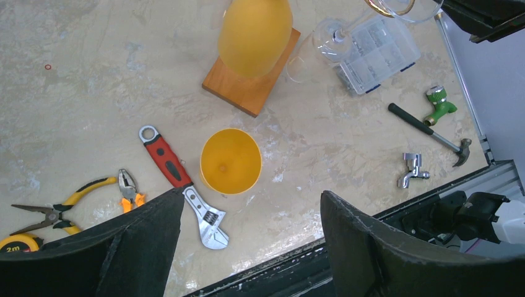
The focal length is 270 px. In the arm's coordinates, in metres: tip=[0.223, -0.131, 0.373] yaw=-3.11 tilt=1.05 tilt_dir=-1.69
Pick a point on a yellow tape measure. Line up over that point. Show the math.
Yellow tape measure: pixel (24, 241)
Where the gripper would land: (211, 198)
Offset right in the picture: about -0.272 m
Offset up in the picture: about -0.065 m
Picture right, in the arm's axes = (cos(yaw), sin(yaw)) = (cos(-3.11), sin(-3.11)) = (-1.000, -0.032)
Picture up, in the arm's axes = (-sin(yaw), cos(yaw)) = (0.032, -1.000)
Move = offset right * picture right + offset up * picture up = -0.272 * (-1.000, -0.032) + (-0.065) * (0.032, -1.000) = (0.270, 0.074) m
New position = tip + move = (0.223, -0.131) + (0.270, 0.074) = (0.493, -0.057) m
Distance to move = sqrt(0.270^2 + 0.074^2) = 0.280 m
Lined up before the move (within 0.02 m)? 0.280 >= 0.02, so no
